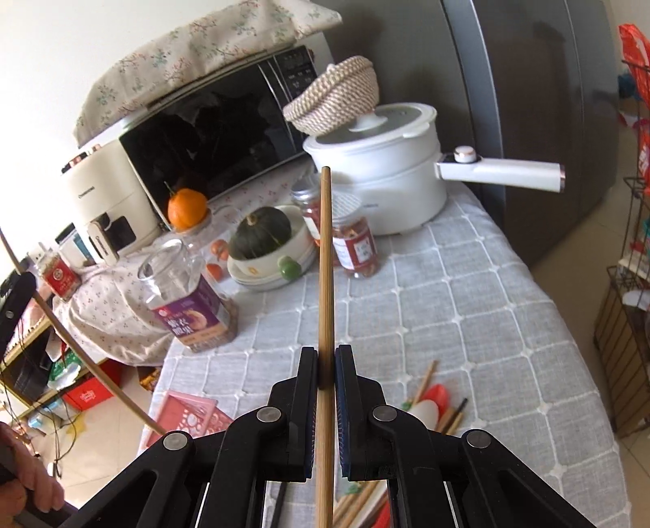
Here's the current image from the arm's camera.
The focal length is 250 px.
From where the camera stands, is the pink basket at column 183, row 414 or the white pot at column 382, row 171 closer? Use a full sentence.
Of the pink basket at column 183, row 414 and the white pot at column 382, row 171, the lower depth value goes to the pink basket.
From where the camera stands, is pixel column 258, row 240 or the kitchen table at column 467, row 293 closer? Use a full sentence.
Of pixel column 258, row 240 and the kitchen table at column 467, row 293, the lower depth value goes to the kitchen table at column 467, row 293.
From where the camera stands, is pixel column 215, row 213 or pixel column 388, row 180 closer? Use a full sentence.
Of pixel column 215, row 213 and pixel column 388, row 180, the lower depth value goes to pixel column 388, row 180.
